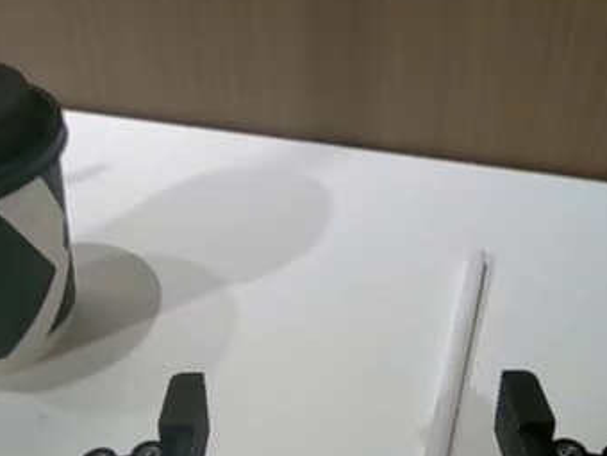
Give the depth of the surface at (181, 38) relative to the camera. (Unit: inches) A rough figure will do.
Approximately 17 inches.

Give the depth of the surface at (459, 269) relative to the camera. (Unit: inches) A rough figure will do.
Approximately 14 inches.

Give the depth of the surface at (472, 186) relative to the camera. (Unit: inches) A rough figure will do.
Approximately 16 inches.

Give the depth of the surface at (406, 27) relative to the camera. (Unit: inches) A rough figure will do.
Approximately 15 inches.

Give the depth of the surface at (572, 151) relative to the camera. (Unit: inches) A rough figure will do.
Approximately 15 inches.

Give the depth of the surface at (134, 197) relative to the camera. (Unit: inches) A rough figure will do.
Approximately 16 inches.

